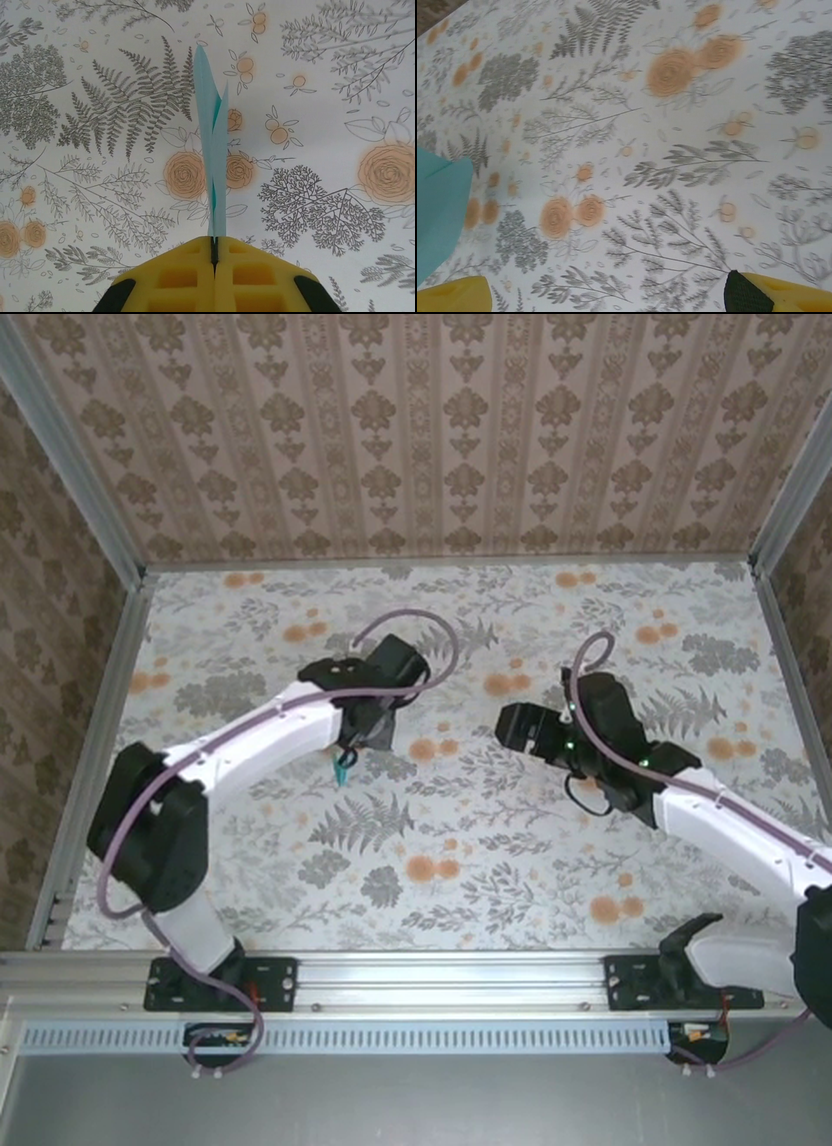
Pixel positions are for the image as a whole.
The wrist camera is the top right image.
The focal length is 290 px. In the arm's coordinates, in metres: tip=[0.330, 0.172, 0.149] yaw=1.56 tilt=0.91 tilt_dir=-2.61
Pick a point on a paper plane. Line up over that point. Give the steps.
Paper plane: pixel (425, 214)
Where the gripper would land: (716, 275)
Error right in the image ≈ -0.219 m
Error up in the image ≈ 0.054 m
Image right, in the arm's axes = (cos(yaw), sin(yaw)) = (cos(1.56), sin(1.56)) = (0.011, 1.000)
Image up, in the arm's axes = (-sin(yaw), cos(yaw)) = (-1.000, 0.011)
Move = error right × image right + error up × image up = -0.219 × (0.011, 1.000) + 0.054 × (-1.000, 0.011) = (-0.056, -0.218) m
Target = tip + move = (0.330, 0.172) + (-0.056, -0.218) = (0.274, -0.046) m
Length of the move = √((-0.056)² + (-0.218)²) = 0.225 m
Lined up before the move (within 0.02 m)? 0.225 ≥ 0.02, so no
